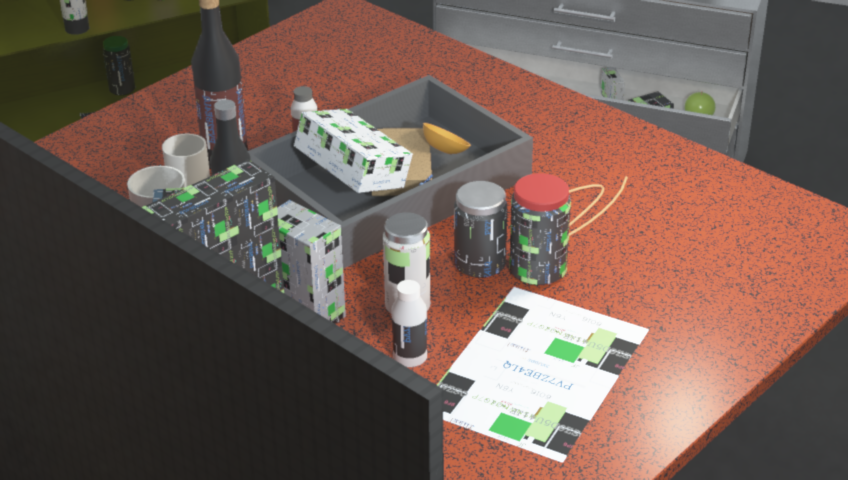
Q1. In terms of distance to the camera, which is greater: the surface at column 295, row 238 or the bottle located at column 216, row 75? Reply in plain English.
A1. That's the bottle located at column 216, row 75.

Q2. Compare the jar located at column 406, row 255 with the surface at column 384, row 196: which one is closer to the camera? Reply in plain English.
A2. The jar located at column 406, row 255 sits closer.

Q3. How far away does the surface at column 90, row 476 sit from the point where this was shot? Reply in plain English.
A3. The camera is 6.7 feet from the surface at column 90, row 476.

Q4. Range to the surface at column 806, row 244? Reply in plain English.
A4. It's roughly 7.5 feet from the lens.

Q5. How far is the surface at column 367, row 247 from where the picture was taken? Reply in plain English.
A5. Estimated at 7.4 feet.

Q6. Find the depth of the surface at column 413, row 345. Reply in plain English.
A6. The surface at column 413, row 345 sits about 6.7 feet away.

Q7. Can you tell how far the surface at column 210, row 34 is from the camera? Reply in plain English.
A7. Somewhere near 7.7 feet.

